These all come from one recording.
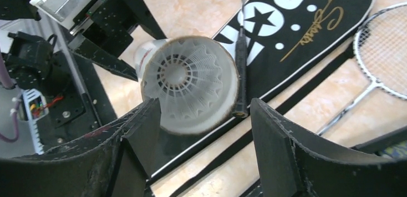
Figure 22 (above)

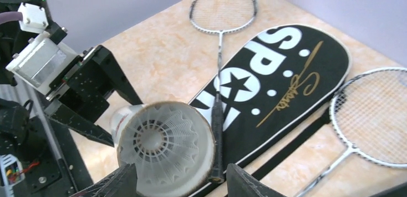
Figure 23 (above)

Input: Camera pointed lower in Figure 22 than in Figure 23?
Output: yes
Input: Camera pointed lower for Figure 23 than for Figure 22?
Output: no
